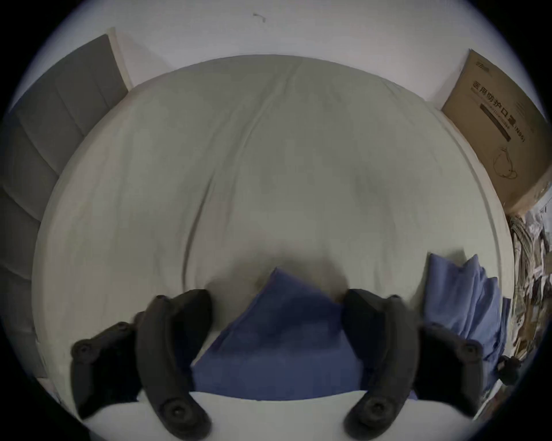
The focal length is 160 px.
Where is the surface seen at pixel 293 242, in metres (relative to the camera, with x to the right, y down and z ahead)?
(0.011, 0.014, 0.109)

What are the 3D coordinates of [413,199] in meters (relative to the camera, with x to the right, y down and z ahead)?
(0.143, -0.022, 0.130)

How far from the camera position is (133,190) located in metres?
0.12

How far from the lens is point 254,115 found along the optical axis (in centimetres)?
16.9

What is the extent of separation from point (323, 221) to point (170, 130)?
212 millimetres

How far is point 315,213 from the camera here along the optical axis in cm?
11.8

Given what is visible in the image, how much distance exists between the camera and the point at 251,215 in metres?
0.12

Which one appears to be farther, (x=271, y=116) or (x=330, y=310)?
(x=271, y=116)

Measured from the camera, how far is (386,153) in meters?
0.16

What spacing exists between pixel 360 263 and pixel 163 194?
16.8 cm

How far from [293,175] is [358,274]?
92mm

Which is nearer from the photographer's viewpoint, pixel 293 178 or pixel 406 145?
pixel 293 178

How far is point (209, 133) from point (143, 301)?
0.568 feet

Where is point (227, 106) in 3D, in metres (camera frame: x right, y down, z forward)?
(-0.067, -0.156, 0.181)

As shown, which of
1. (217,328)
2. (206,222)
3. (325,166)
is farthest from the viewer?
(325,166)

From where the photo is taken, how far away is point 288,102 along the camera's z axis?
0.615ft

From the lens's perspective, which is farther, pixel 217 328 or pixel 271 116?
pixel 271 116

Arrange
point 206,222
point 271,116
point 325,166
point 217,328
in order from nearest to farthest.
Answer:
point 217,328
point 206,222
point 325,166
point 271,116

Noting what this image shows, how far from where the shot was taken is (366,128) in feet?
0.57

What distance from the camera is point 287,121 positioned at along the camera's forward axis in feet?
0.54

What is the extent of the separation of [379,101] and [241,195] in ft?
1.16

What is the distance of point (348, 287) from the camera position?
9.8 cm
